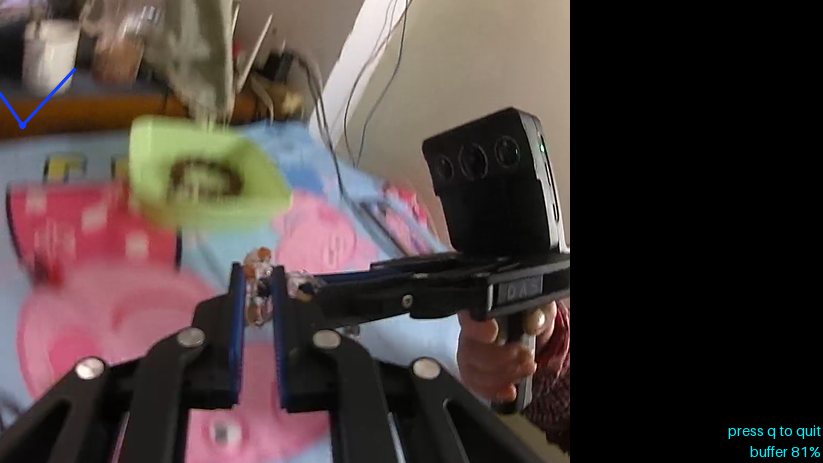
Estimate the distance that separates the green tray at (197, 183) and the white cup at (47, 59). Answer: 28.0 centimeters
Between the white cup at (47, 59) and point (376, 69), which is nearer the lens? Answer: The white cup at (47, 59)
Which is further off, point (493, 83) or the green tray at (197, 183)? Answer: Point (493, 83)
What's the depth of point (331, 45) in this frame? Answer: 57.4 centimeters
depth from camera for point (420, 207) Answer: 61.8 centimeters
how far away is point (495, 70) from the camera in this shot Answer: 48.0 centimeters
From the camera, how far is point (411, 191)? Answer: 65.1 centimeters
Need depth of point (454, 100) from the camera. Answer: 56.1 centimeters
